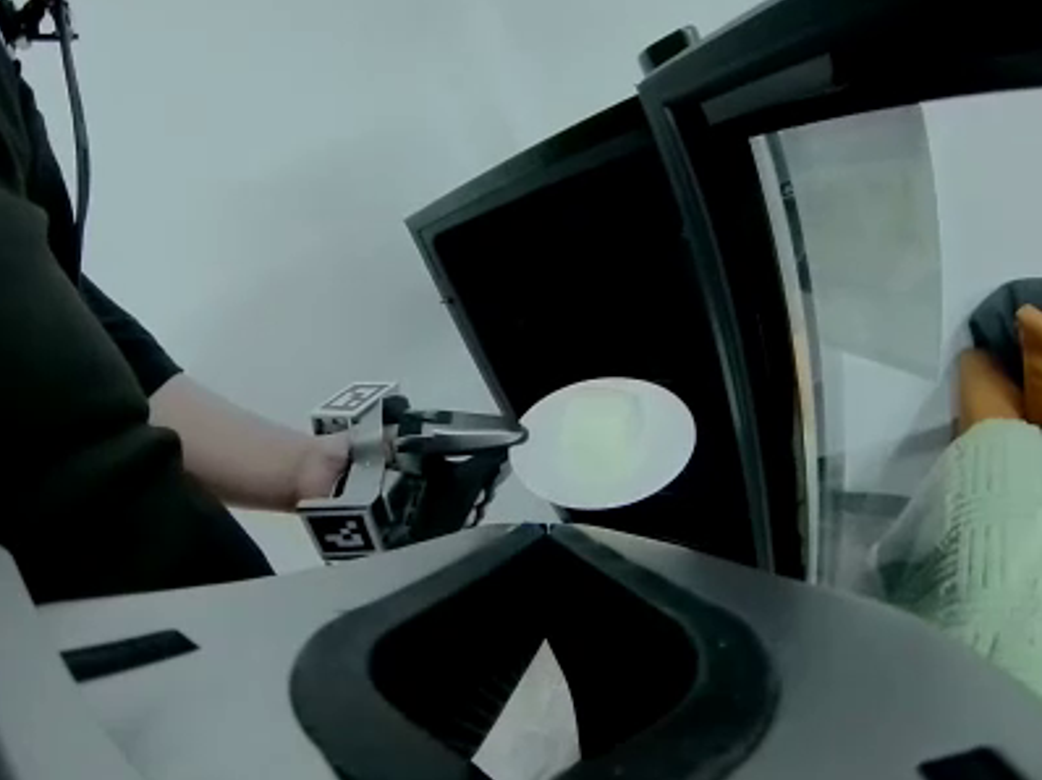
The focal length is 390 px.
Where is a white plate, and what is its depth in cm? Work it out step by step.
Pixel: (608, 441)
Opposite edges: (603, 380), (603, 509)
Size in the image = 509 - 380 = 129 px
Physical size ~ 10.5 cm
Distance from the camera = focal length * physical size / size in the image = 390 * 10.5 / 129 = 31.7 cm
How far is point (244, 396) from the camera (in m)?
0.597
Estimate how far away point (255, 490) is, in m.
0.266
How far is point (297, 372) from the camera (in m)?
0.654
